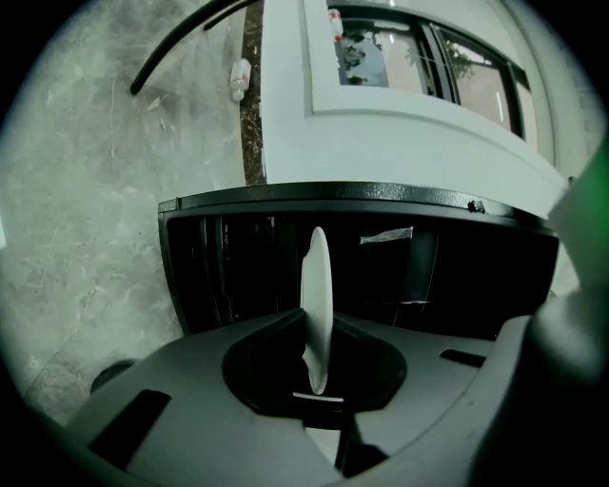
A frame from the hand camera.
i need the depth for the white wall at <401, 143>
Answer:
36.5cm
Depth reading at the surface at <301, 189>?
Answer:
14.7cm
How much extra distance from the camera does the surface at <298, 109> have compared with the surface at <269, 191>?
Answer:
22.8cm
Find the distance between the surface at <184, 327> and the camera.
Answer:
23.4cm
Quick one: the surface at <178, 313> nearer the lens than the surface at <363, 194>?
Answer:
No
